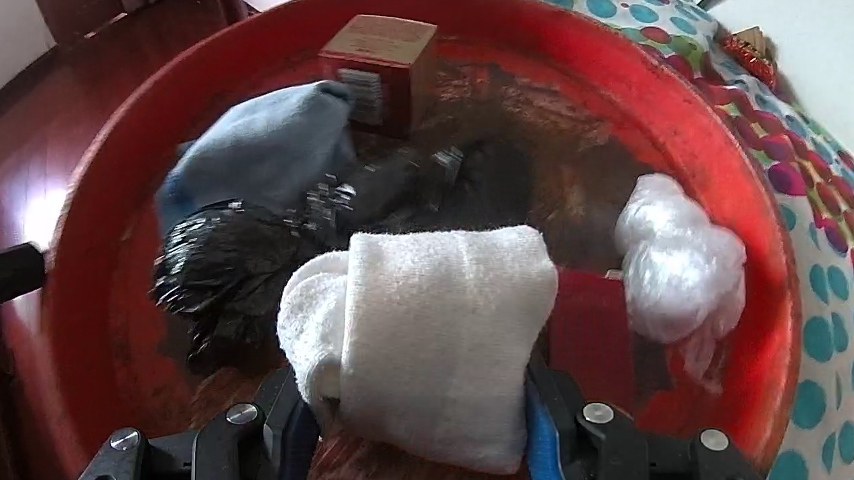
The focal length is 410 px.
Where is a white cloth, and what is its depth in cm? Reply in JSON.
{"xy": [406, 338], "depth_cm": 8.6}
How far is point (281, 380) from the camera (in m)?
0.091
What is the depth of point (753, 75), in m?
0.261
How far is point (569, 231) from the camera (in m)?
0.172
